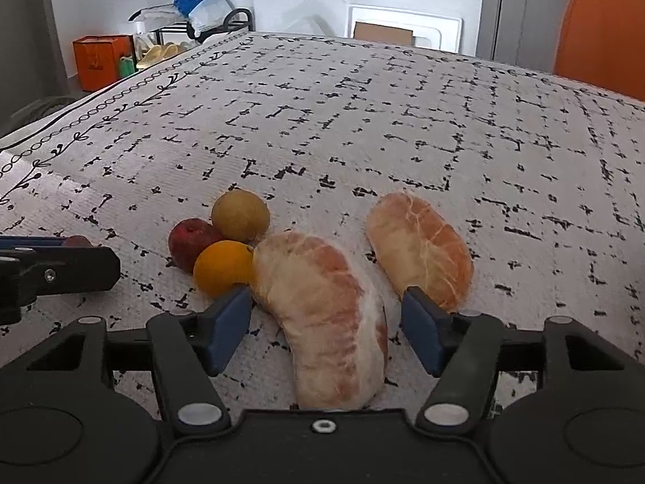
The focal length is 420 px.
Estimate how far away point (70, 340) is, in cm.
7.4
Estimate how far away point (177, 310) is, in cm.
16.5
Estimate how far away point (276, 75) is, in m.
0.380
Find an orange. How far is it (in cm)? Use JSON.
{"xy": [223, 266], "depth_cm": 16.0}
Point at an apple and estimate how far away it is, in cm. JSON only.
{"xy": [189, 241], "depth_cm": 17.7}
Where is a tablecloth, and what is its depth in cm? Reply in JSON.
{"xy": [425, 114], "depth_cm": 30.4}
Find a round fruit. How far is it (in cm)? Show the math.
Pixel: (240, 213)
Edges: (212, 209), (269, 222)
Size in pixels = sqrt((269 - 212)^2 + (222 - 209)^2) = 58 px
True size ≈ 2.8 cm
Depth = focal length * true size / size in pixels = 420 * 2.8 / 58 = 20.3 cm
